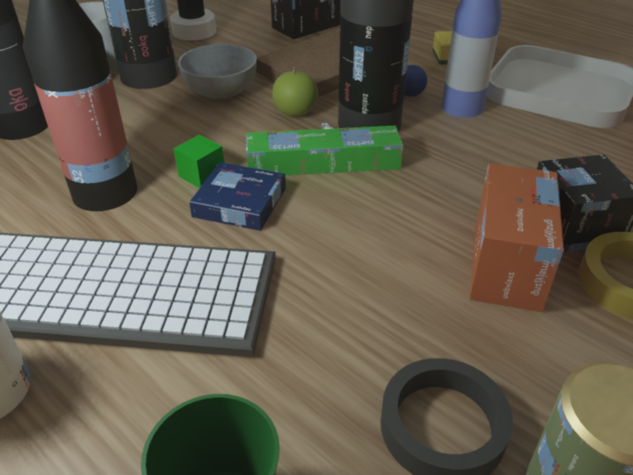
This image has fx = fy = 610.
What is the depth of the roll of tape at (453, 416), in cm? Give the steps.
True size ≈ 10.1 cm
Opposite edges: (380, 416), (512, 416)
Apparent size = 512 − 380 = 132 px
Depth = focal length × true size / apparent size = 610 × 10.1 / 132 = 46.7 cm
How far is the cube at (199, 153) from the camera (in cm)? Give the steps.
True size ≈ 6.0 cm
Opposite edges: (178, 176), (212, 141)
Apparent size = √((212 − 178)² + (176 − 141)²) = 49 px
Depth = focal length × true size / apparent size = 610 × 6.0 / 49 = 74.7 cm
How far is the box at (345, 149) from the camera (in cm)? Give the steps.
True size ≈ 18.9 cm
Opposite edges: (247, 155), (402, 147)
Apparent size = √((402 − 247)² + (155 − 147)²) = 155 px
Depth = focal length × true size / apparent size = 610 × 18.9 / 155 = 74.4 cm
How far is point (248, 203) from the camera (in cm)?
67.9
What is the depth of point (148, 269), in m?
0.607
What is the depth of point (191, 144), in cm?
73.8
